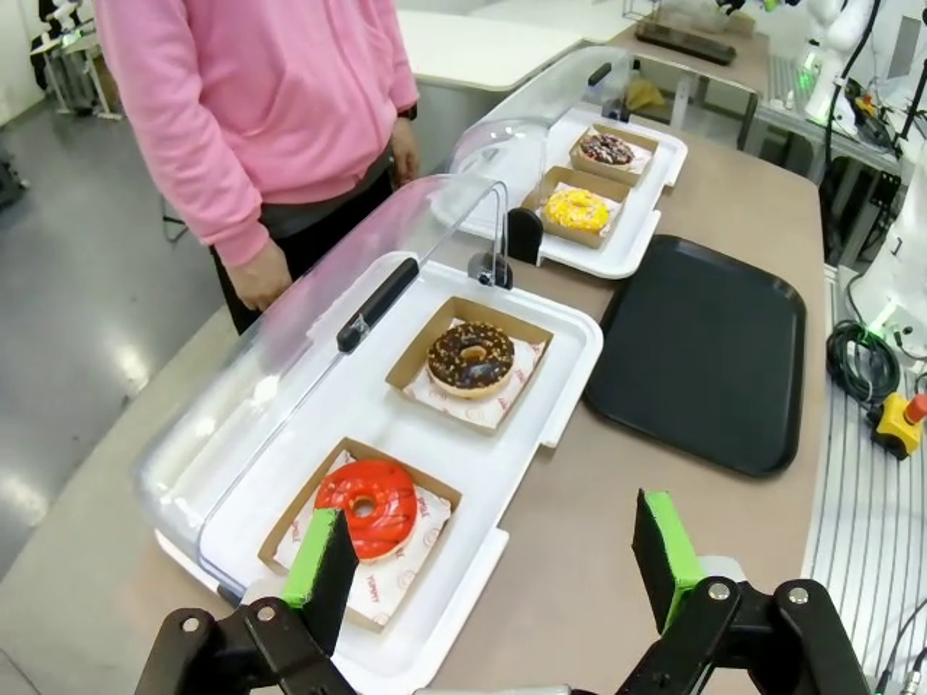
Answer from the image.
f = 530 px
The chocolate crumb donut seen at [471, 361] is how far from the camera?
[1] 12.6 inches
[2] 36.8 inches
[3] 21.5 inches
[3]
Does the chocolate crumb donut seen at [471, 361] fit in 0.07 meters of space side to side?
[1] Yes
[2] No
[2]
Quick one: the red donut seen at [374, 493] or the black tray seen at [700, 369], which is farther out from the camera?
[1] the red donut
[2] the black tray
[2]
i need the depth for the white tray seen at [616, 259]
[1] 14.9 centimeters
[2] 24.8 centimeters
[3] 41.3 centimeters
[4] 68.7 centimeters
[4]
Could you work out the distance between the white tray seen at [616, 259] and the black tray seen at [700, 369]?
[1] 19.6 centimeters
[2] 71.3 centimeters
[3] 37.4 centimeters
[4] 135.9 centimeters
[1]
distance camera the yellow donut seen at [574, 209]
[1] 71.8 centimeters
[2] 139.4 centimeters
[1]
